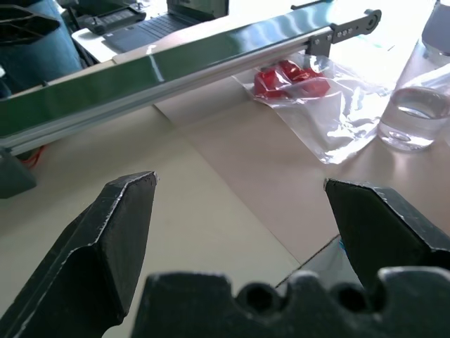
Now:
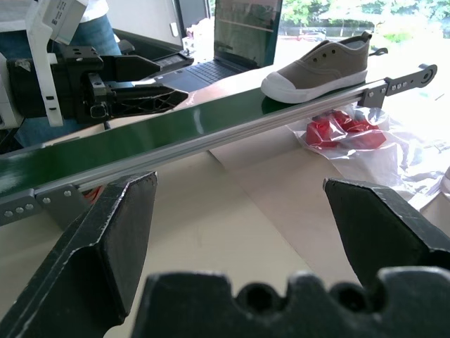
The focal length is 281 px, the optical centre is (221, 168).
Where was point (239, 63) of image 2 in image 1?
[195, 17]
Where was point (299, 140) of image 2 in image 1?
[247, 92]
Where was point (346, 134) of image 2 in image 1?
[291, 83]
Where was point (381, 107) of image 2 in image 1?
[328, 55]
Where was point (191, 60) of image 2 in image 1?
[143, 14]
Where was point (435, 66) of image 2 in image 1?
[379, 11]
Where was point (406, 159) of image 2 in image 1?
[349, 106]
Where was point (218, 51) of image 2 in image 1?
[173, 5]
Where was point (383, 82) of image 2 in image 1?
[329, 29]
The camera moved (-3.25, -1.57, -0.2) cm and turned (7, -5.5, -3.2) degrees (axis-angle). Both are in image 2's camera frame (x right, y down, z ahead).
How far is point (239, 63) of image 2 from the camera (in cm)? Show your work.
Same point in image 1: (195, 17)
Lens distortion: small
Without the rotation = (195, 17) rotated by (-7, 5.5, 3.2) degrees = (230, 59)
Disparity in x = 230 − 239 = -9 px, too small to triangulate
Depth ≈ 86.7 cm
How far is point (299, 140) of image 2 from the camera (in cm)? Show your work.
Same point in image 1: (247, 92)
Lens distortion: small
Without the rotation = (247, 92) rotated by (-7, 5.5, 3.2) degrees = (277, 129)
Disparity in x = 277 − 299 = -22 px
Pixels from centre = 277 − 221 = 56 px
Depth = (focal length × move right − pixels from centre × move ahead) ÷ disparity = (281 × (-3.25) − 56 × (-0.2)) ÷ (-22) = (-913.25 − (-11.2)) ÷ (-22) = -902.05 ÷ (-22) = 41.0 cm
